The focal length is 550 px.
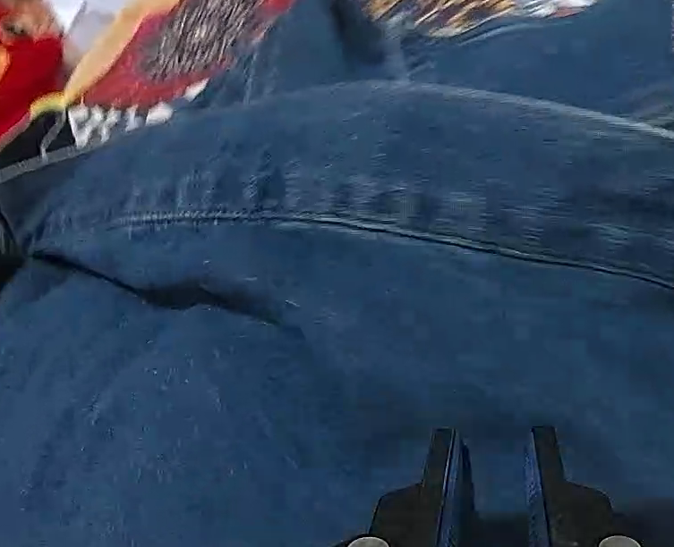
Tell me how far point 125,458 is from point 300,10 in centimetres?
19.5

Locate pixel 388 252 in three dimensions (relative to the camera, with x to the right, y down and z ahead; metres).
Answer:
(0.014, -0.006, 0.150)

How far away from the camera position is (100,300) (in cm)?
19.2

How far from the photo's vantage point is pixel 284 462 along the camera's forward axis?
132 mm

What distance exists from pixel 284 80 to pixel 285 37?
2.9 centimetres

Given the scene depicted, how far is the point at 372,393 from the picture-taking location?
13.5 centimetres

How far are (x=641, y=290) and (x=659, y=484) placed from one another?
0.052m

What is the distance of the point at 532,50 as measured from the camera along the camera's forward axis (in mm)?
189

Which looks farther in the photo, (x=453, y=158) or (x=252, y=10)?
(x=252, y=10)

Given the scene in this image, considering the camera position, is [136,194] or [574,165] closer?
[574,165]

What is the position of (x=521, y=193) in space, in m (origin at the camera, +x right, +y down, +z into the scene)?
(0.049, -0.022, 0.142)

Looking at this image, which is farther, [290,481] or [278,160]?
[278,160]

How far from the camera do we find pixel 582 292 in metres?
0.133

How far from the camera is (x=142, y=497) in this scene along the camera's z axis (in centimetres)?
13.6

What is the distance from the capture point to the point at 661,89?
15.2 cm

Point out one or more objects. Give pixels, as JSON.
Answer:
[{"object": "stitched seam band", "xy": [353, 206]}]

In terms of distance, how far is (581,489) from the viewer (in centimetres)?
8.5

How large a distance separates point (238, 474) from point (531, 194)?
0.351 feet
